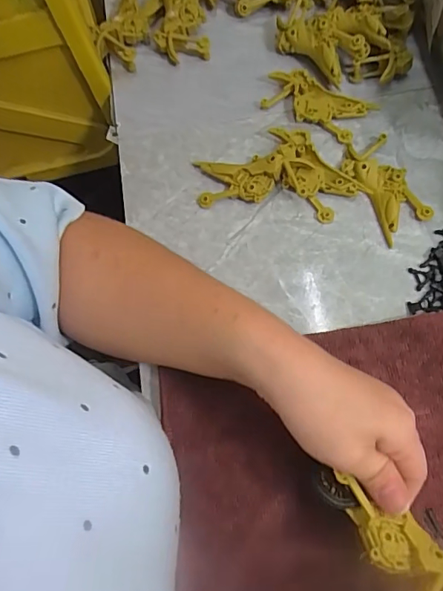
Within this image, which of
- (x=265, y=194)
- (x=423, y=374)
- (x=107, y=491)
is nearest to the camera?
(x=107, y=491)

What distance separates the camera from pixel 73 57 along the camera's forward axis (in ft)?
1.540

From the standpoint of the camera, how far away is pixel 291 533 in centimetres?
29.7

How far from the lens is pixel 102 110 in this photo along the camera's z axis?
0.521m

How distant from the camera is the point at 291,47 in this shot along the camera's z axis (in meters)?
0.475

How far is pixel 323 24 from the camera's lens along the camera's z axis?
0.449m

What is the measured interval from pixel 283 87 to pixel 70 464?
0.386 meters

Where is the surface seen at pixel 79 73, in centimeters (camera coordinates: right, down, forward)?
(-13.0, -21.1, 48.8)

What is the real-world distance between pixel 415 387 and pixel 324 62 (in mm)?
310

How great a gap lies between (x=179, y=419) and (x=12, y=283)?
13.9cm

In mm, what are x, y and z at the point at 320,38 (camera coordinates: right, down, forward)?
(98, -244, 455)

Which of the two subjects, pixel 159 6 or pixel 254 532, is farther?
pixel 159 6

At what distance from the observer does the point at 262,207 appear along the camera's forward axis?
1.355 ft

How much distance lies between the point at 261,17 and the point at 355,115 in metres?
0.165

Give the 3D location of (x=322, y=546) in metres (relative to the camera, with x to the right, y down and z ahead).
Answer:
(0.066, 0.163, 0.292)

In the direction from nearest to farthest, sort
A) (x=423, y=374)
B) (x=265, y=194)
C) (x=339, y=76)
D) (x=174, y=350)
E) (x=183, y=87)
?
(x=174, y=350) < (x=423, y=374) < (x=265, y=194) < (x=339, y=76) < (x=183, y=87)

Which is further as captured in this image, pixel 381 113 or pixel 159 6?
pixel 159 6

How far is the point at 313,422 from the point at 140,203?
0.266m

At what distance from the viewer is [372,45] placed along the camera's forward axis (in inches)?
16.91

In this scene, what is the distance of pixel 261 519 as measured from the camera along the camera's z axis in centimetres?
30.5

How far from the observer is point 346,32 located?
0.448 m

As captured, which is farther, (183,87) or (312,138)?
(183,87)

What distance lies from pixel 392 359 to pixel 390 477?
0.108m
